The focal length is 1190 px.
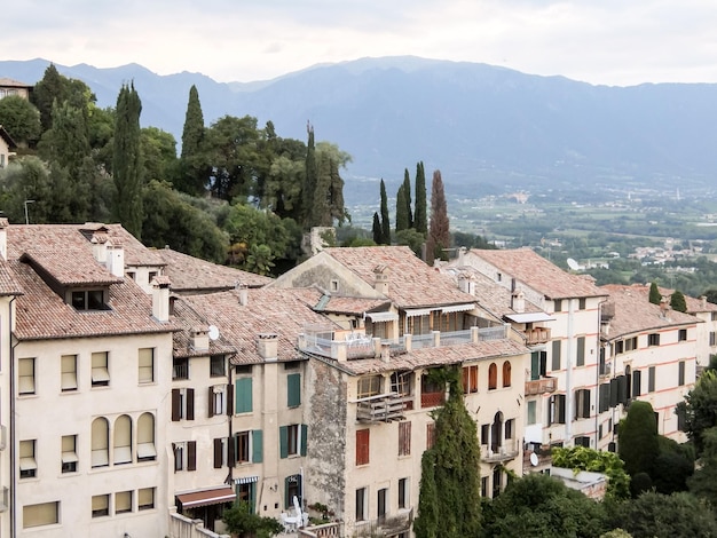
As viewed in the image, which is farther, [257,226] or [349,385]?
[257,226]

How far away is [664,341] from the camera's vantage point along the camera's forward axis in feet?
214

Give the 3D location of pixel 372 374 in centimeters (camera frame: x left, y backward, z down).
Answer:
(-49, -4081, 363)

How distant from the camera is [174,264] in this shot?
178ft

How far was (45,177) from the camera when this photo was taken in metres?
61.0

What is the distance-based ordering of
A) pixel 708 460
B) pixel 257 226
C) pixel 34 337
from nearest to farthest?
pixel 34 337
pixel 708 460
pixel 257 226

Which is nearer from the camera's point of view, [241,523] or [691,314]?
[241,523]

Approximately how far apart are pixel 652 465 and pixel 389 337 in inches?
626

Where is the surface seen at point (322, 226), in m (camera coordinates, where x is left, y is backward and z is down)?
(2.36, -77.81, -2.80)

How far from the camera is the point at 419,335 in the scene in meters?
44.4

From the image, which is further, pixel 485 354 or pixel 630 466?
pixel 630 466

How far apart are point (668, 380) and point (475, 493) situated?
26.1 m

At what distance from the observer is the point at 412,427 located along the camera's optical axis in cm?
4259

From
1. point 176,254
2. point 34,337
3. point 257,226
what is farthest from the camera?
point 257,226

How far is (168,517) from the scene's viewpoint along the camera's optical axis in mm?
37281

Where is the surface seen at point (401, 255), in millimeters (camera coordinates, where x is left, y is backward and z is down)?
(-1784, -49500, -547)

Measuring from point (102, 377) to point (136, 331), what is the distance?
172cm

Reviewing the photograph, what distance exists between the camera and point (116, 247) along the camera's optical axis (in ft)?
127

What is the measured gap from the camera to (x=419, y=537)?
42156 mm

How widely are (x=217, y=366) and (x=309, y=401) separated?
12.3 ft

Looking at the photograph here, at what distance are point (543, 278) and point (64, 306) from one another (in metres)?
27.2

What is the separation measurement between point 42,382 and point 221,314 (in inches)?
344

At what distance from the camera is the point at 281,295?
148ft
